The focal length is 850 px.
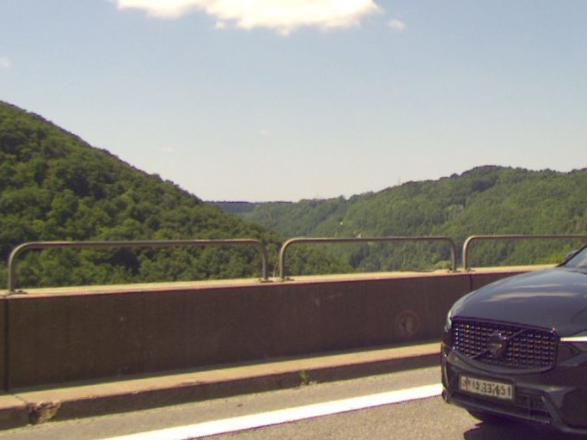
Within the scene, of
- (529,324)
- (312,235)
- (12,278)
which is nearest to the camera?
(529,324)

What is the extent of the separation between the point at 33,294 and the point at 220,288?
162cm

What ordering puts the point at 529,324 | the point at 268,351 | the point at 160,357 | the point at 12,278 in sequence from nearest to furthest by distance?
the point at 529,324
the point at 12,278
the point at 160,357
the point at 268,351

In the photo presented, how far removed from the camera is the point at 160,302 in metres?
7.70

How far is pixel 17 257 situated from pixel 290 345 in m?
2.59

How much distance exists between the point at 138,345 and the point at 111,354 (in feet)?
0.77

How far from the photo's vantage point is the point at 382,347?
8650mm

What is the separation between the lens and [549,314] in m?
5.03

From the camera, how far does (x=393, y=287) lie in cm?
902

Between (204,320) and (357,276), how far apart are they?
171 centimetres

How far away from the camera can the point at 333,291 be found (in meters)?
8.64

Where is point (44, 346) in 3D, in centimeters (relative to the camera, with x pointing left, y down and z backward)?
(194, 97, -717)

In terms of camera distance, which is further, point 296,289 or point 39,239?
point 296,289

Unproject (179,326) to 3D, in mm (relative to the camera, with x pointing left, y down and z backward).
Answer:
(977, 906, -7790)

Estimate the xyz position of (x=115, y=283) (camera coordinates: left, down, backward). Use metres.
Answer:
(1.55, 0.54, -7.94)

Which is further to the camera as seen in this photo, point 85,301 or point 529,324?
point 85,301

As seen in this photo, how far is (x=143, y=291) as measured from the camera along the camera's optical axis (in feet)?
25.0

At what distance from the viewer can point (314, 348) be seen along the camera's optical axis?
853 centimetres

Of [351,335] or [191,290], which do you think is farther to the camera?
[351,335]

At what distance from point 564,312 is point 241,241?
3.99 metres

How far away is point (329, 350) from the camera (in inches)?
335

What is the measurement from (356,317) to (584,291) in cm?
379

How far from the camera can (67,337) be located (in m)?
7.28
